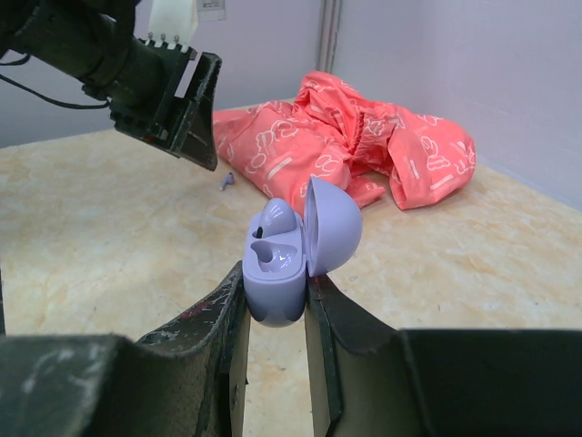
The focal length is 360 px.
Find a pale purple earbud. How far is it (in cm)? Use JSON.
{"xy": [277, 218], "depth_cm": 12.7}
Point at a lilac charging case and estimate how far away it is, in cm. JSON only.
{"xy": [279, 259], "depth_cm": 11.8}
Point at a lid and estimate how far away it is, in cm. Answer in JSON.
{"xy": [332, 216], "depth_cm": 10.9}
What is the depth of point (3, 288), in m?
0.34
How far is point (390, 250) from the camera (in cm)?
42.8
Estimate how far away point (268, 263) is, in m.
0.12
